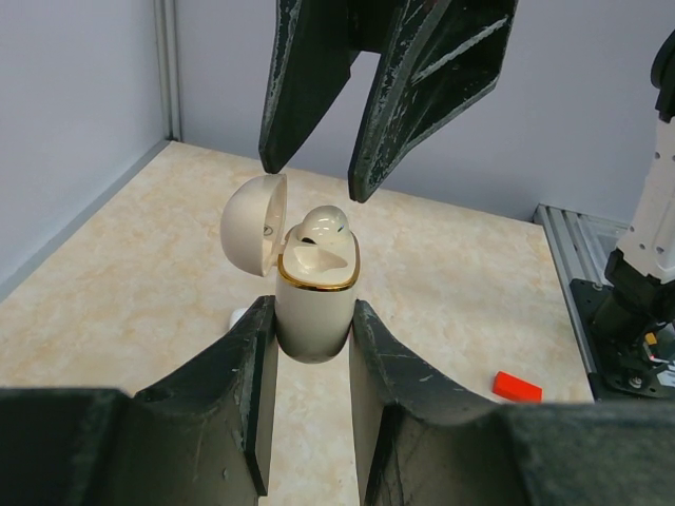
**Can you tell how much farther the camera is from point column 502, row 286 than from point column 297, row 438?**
Point column 502, row 286 is 23.7 cm farther back.

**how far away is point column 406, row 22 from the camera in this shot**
Close to 12.6 cm.

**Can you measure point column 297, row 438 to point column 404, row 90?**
39.7 cm

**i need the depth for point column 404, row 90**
It's about 13.3 cm away.

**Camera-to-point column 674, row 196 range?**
45.3 cm, roughly.

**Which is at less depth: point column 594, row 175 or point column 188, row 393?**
The nearer one is point column 188, row 393.

